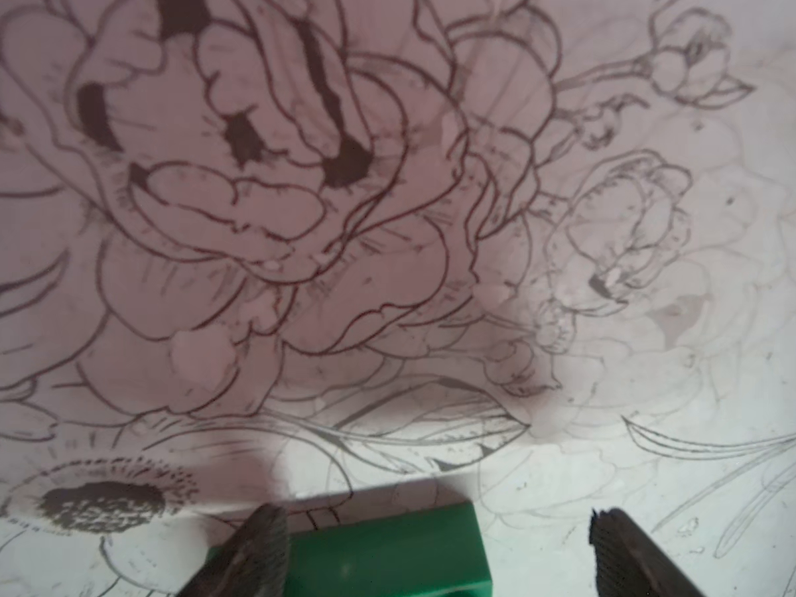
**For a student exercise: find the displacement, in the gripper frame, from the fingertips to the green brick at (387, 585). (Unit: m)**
0.013 metres left; 0.013 metres down; 0.003 metres back.

